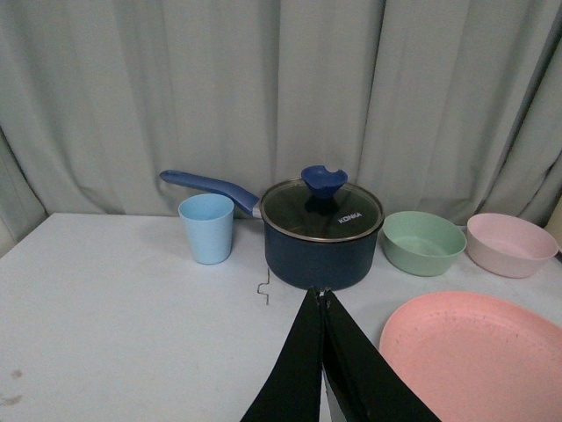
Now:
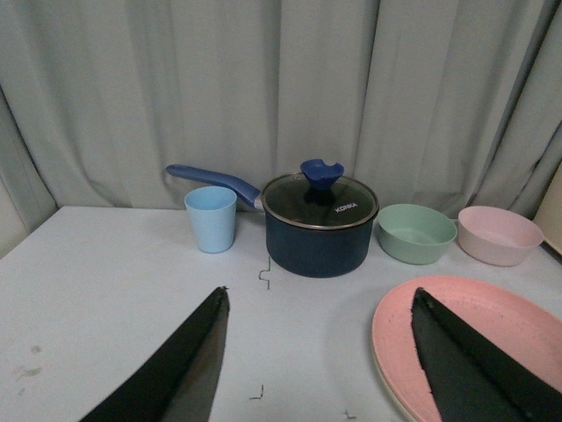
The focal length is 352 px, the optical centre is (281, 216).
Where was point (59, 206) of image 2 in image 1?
[48, 213]
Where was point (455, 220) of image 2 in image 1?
[463, 227]
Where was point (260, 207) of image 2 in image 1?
[258, 216]
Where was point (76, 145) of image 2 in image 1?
[65, 150]
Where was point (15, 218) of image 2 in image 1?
[0, 227]
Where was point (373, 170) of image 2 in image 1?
[378, 176]
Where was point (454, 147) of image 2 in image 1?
[463, 151]
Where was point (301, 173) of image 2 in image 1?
[302, 180]
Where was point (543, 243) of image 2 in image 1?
[558, 253]
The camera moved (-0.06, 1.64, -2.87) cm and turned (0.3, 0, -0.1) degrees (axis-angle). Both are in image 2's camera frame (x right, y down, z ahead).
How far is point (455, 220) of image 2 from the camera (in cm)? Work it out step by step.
In image 1: (463, 227)
Lens distortion: small
With the camera's turn undone = (463, 227) rotated by (-0.3, 0, 0.1) degrees = (463, 229)
Disparity in y = 229 - 220 = 9 px, too small to triangulate
Depth ≈ 63.1 cm
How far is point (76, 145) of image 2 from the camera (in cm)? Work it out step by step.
In image 1: (65, 150)
Lens distortion: small
With the camera's turn undone = (65, 150) rotated by (-0.3, 0, 0.1) degrees = (65, 152)
Disparity in x = 65 - 76 = -11 px
Pixels from centre = 65 - 281 = -216 px
Depth = (focal length · move right - pixels from centre · move ahead) / disparity = (352 · (-0.06) - (-216) · (-2.87)) / (-11) = (-21.12 - 619.92) / (-11) = -641.04 / (-11) = 58.3 cm
